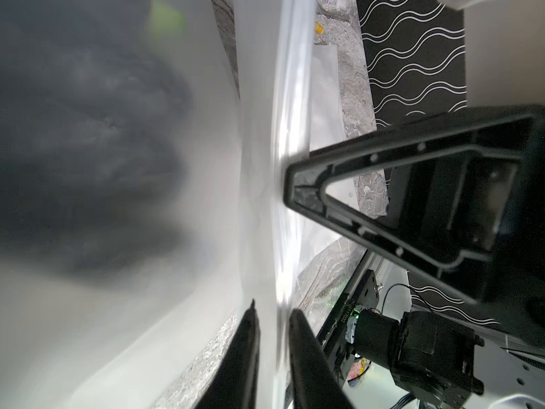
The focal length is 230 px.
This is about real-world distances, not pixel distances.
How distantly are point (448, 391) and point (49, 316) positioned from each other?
0.385 m

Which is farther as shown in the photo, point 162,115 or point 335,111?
point 335,111

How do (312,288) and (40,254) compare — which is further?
(312,288)

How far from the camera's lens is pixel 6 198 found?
10.8 centimetres

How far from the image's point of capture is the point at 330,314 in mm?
348

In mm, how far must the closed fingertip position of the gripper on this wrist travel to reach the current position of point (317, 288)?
228

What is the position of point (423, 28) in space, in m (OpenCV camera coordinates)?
(0.261, -0.285, 0.378)

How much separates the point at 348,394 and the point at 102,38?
1.616 ft

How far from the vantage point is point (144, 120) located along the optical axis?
147 mm

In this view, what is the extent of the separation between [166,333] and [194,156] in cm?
12.1

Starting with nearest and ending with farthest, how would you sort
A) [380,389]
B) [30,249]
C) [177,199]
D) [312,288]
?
[30,249] → [177,199] → [312,288] → [380,389]

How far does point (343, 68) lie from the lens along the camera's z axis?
343 millimetres

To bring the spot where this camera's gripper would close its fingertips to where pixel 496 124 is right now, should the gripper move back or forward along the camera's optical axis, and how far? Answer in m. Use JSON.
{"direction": "back", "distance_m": 0.020}

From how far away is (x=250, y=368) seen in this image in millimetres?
73

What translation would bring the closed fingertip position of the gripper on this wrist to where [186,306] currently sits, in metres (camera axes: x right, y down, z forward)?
(-0.066, 0.026, 0.080)

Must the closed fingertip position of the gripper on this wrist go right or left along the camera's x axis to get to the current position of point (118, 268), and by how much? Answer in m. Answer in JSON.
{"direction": "left", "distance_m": 0.096}

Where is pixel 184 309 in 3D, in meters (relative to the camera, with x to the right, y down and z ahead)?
(-0.066, 0.073, 0.176)

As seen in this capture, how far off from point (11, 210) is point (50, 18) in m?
0.091

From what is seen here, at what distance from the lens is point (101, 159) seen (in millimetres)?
132

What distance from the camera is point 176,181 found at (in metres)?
0.165

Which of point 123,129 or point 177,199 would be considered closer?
point 123,129

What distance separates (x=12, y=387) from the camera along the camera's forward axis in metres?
0.115

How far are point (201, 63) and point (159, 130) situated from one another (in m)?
0.062

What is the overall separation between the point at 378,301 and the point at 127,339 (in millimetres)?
433

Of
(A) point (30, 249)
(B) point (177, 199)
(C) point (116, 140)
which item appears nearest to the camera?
(A) point (30, 249)

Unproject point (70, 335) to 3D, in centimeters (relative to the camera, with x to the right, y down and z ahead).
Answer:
(-11.0, 6.7, 12.9)

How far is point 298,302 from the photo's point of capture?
0.280 m
